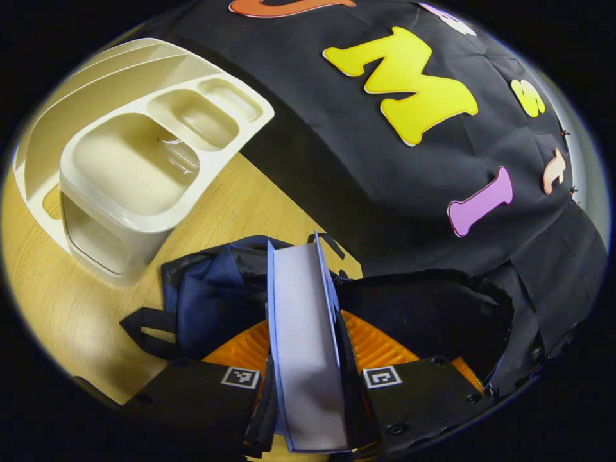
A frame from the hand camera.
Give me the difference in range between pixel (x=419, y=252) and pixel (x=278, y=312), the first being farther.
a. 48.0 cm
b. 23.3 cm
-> a.
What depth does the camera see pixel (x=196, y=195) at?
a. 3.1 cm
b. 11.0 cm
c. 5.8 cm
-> b.
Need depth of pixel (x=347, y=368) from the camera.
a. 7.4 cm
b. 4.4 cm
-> a.
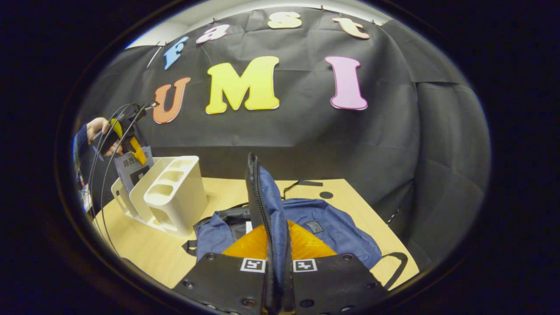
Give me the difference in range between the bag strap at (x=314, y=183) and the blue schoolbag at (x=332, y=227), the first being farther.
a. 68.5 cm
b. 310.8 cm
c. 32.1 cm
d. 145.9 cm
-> c.
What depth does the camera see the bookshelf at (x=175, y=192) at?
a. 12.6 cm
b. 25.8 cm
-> b.
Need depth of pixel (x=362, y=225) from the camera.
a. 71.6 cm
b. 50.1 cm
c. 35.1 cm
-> c.
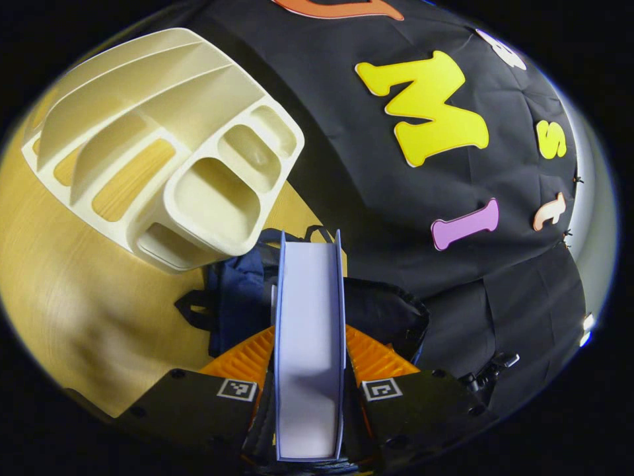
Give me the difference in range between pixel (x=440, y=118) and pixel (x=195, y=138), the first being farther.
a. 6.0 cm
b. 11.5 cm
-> b.
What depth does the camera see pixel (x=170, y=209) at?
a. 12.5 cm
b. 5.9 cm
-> a.
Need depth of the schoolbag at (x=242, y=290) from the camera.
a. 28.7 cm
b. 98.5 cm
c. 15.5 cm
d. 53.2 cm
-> a.
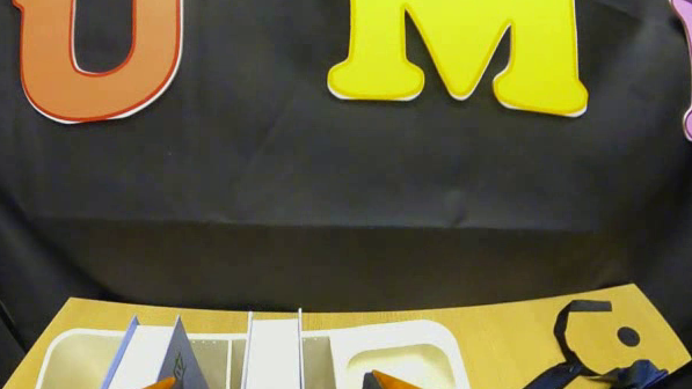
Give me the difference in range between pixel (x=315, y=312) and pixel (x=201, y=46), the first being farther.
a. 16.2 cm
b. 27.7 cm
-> a.
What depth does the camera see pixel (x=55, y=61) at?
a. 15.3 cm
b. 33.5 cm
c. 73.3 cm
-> b.
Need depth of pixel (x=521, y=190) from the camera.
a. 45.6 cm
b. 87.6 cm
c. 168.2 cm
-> a.
